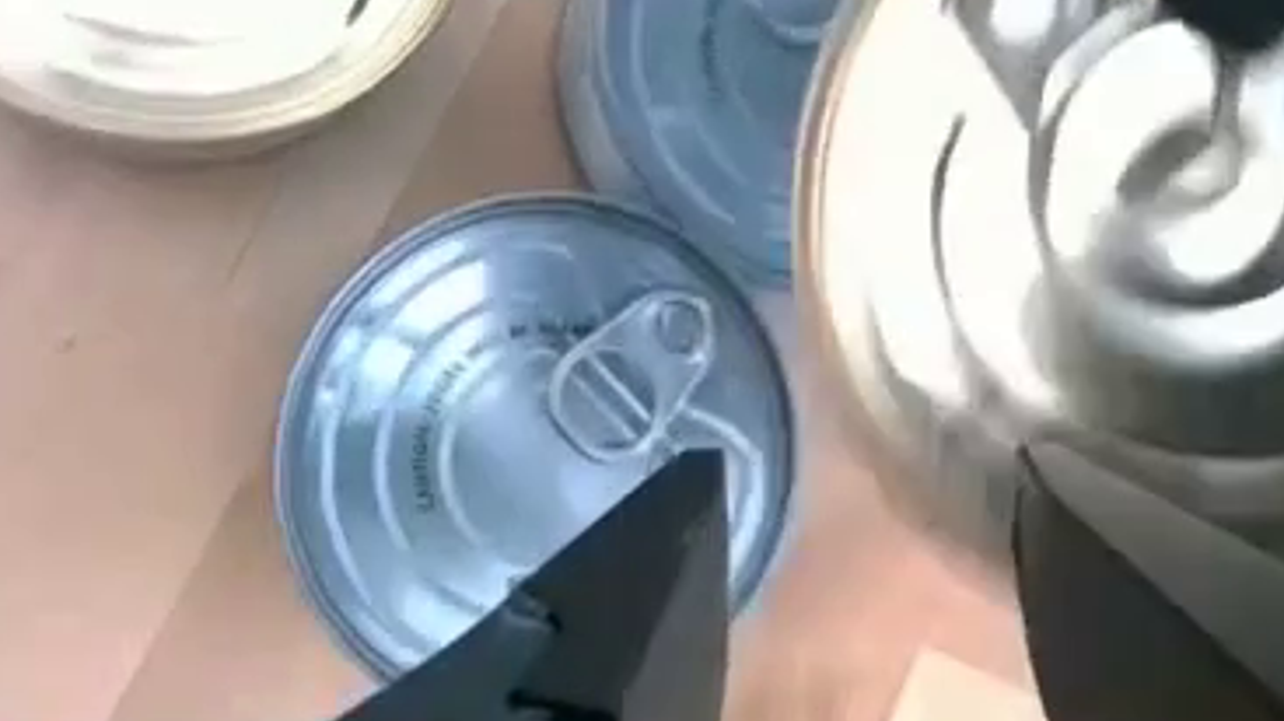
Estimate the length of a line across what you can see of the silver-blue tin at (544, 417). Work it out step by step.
True size ≈ 8.5 cm
Opposite edges: (277, 473), (781, 368)
Size in the image = √((781 - 277)² + (473 - 368)²) = 515 px
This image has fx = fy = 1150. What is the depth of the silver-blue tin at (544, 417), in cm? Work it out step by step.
Distance = focal length × true size / size in the image = 1150 × 8.5 / 515 = 19.0 cm
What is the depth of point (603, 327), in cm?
19.2
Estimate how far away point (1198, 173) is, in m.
0.120
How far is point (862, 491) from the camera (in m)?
0.247
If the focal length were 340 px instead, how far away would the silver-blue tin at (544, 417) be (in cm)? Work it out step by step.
Distance = focal length × true size / size in the image = 340 × 8.5 / 515 = 5.6 cm
